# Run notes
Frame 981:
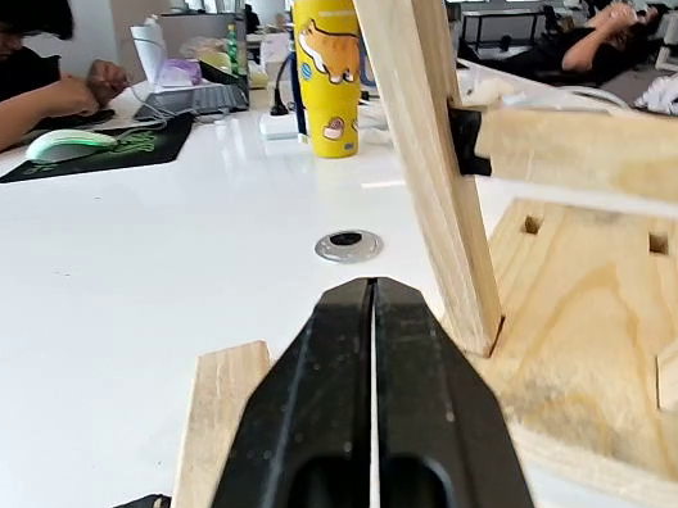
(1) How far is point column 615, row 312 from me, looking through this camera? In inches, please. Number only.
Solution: 8
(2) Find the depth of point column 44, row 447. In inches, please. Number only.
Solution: 8
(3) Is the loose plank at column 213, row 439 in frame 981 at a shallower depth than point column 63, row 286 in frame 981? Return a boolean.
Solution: true
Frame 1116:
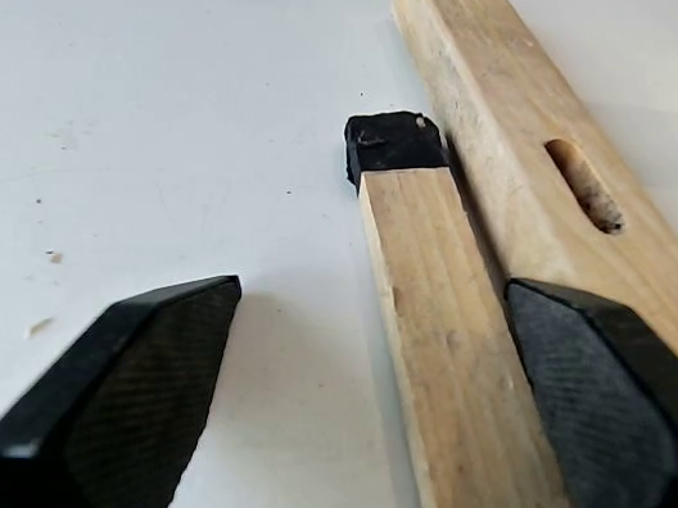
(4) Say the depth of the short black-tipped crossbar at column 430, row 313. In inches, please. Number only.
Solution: 3
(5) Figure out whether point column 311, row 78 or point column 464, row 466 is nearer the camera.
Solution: point column 464, row 466
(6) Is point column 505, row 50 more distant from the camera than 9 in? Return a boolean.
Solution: false
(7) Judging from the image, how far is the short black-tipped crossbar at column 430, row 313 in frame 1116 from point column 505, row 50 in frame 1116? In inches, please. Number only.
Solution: 4
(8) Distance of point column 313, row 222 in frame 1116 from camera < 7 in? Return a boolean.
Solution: true
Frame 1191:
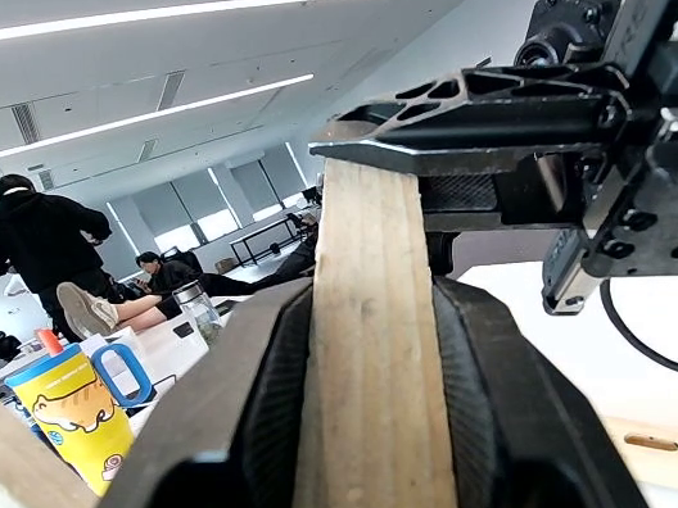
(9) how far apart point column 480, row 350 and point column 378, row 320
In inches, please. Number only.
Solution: 1
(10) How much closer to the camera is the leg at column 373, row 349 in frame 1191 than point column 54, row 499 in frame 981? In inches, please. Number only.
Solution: 4
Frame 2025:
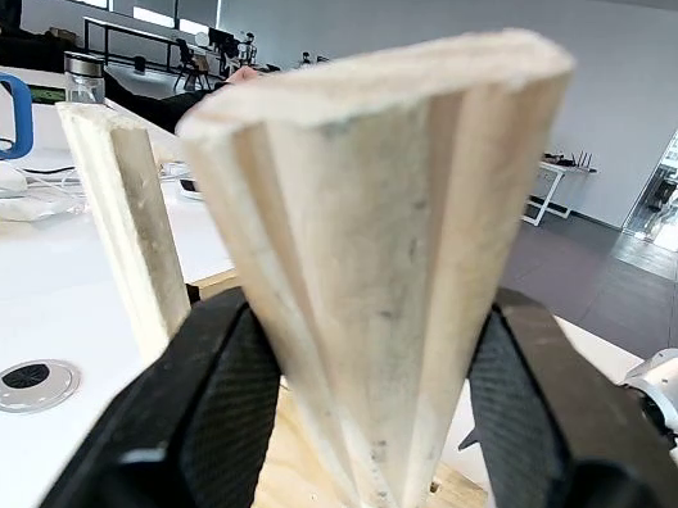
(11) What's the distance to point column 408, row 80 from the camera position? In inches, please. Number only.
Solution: 2
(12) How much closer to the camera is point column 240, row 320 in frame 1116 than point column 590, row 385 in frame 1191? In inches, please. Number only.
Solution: 9
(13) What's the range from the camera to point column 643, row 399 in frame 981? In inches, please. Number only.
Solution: 6
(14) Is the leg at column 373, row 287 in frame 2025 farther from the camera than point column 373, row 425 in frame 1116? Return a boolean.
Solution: false
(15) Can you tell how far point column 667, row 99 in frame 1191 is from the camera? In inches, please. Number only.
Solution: 4
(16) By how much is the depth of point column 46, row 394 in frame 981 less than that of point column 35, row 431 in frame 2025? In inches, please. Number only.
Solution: 2
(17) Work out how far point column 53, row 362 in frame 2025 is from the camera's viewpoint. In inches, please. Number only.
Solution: 13
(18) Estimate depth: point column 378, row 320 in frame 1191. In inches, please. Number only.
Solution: 3
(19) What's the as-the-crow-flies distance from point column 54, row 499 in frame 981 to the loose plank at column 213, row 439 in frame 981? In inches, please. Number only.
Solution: 3
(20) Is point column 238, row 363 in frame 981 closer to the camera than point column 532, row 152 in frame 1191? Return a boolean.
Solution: false
